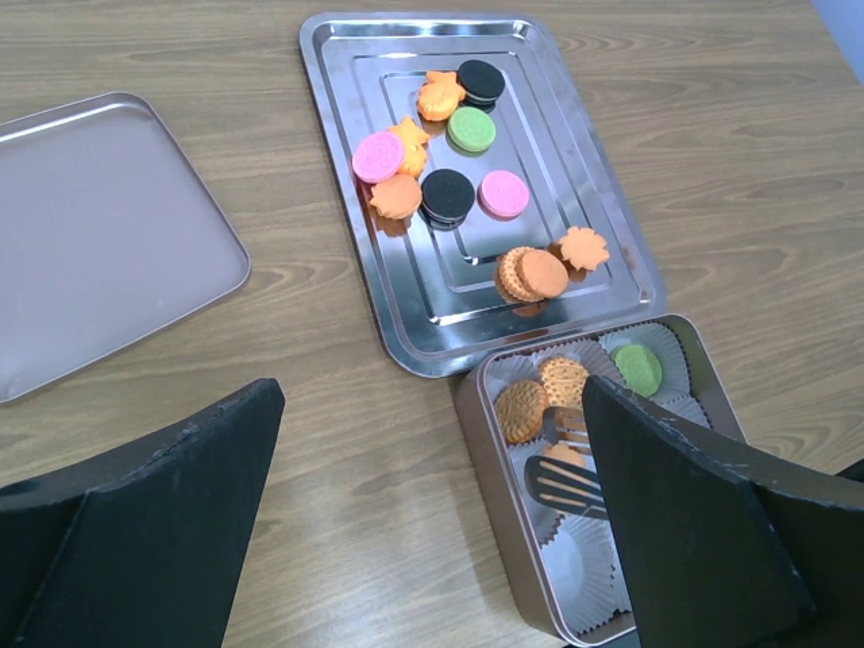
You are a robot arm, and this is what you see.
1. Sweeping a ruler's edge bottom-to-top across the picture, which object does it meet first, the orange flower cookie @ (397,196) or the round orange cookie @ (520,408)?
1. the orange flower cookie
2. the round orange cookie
2
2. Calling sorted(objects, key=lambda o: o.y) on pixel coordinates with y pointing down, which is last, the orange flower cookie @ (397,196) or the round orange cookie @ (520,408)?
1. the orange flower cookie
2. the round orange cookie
2
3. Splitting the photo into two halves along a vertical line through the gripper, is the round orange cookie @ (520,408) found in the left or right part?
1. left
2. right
2
